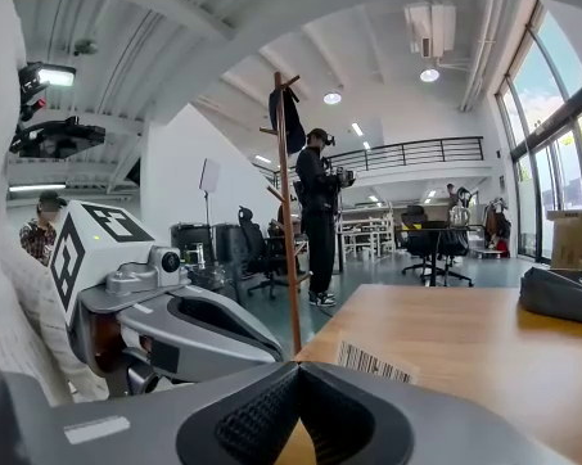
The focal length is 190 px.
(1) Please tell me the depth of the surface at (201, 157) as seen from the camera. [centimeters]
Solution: 318.8 centimeters
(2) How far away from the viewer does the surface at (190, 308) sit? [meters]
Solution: 0.148 meters
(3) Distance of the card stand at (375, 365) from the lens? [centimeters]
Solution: 15.7 centimeters
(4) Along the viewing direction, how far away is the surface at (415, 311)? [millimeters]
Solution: 503 millimeters
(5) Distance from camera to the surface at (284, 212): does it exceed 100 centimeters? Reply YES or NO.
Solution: NO
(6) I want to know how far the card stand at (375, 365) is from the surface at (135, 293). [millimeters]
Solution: 221 millimeters
